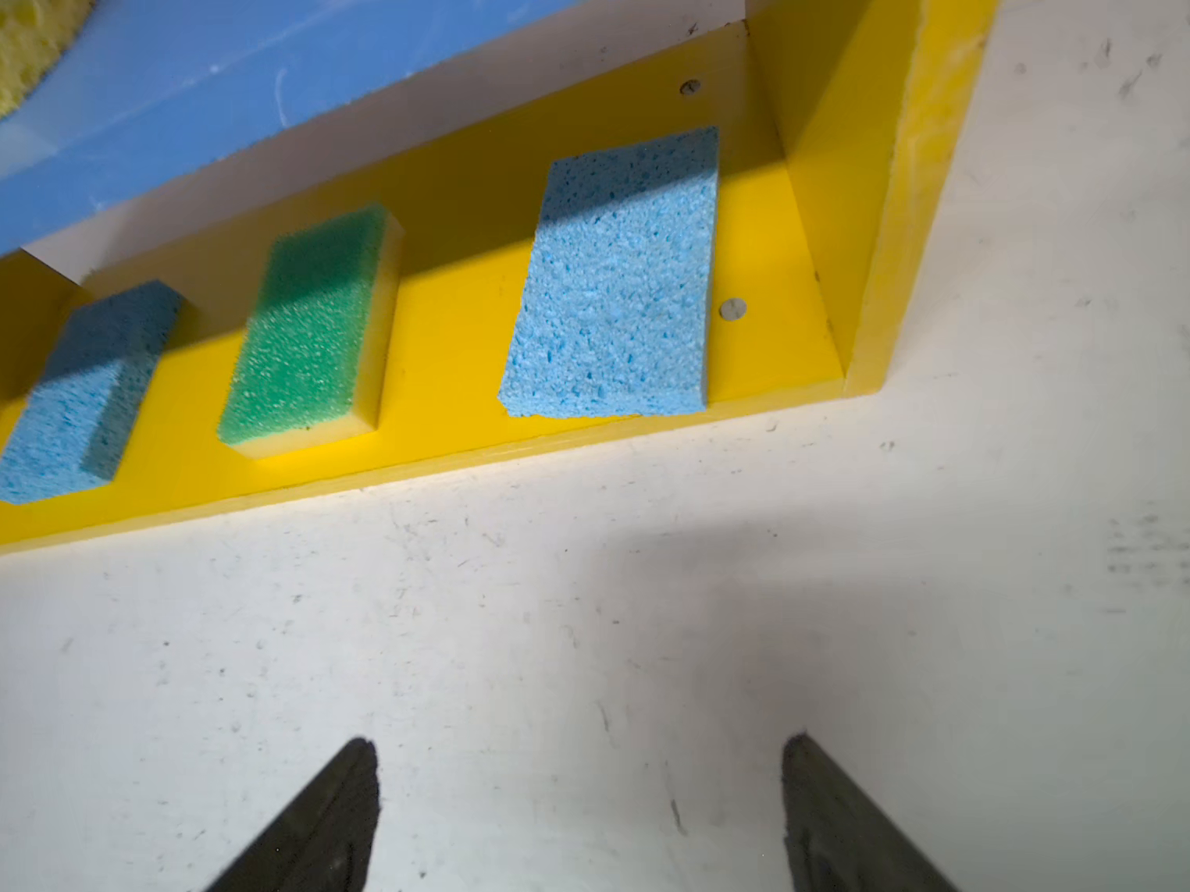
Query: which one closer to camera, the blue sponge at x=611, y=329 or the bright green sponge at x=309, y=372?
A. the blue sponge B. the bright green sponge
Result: A.
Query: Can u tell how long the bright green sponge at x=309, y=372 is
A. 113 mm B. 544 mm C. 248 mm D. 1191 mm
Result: A.
